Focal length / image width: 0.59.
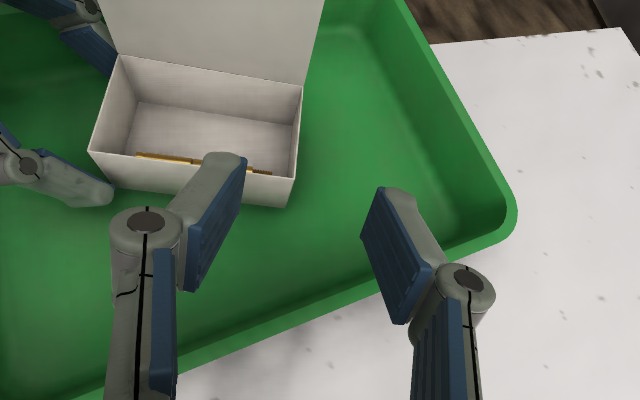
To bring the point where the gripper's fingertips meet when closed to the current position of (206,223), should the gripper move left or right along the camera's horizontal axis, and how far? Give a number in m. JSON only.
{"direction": "left", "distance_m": 0.023}

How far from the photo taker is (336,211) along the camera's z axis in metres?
0.247

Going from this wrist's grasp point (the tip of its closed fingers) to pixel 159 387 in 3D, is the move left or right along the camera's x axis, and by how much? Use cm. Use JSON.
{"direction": "left", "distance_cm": 2.1}

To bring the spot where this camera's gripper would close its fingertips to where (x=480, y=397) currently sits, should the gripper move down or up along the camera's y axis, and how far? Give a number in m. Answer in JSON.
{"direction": "down", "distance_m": 0.035}

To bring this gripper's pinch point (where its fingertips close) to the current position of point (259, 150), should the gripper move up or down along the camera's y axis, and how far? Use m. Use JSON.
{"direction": "up", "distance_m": 0.037}

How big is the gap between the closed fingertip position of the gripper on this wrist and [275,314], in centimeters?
8.3

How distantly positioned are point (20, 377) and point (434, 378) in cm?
20.2

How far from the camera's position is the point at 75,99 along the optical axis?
24.0 centimetres

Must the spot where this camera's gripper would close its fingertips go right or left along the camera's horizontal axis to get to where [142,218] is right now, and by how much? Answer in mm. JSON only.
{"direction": "left", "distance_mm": 36}

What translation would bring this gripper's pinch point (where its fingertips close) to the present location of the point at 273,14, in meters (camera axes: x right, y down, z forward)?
(-0.017, -0.090, 0.049)

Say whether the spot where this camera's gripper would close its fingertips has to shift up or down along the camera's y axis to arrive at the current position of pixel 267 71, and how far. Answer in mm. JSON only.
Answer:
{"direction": "up", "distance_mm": 75}

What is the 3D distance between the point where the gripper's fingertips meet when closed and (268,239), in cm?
11.0

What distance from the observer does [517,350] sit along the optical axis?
23.9 centimetres

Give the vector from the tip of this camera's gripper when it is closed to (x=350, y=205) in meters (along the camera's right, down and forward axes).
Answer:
(0.024, -0.001, 0.123)

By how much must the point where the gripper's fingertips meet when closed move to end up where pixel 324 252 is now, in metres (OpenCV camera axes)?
(0.007, 0.027, 0.109)

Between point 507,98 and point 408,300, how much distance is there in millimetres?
269

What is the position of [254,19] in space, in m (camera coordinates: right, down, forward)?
(-0.030, -0.084, 0.179)

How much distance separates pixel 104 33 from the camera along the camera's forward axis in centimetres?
20.5

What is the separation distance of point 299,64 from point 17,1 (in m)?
0.132

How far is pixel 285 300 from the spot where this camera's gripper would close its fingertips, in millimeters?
107
